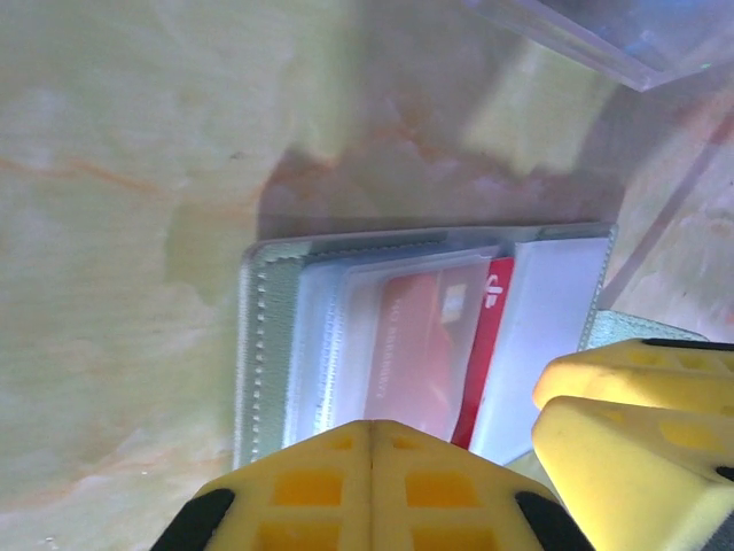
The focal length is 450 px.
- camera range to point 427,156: 4 in
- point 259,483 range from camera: 3 in
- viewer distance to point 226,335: 4 in
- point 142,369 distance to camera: 3 in
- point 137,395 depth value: 3 in
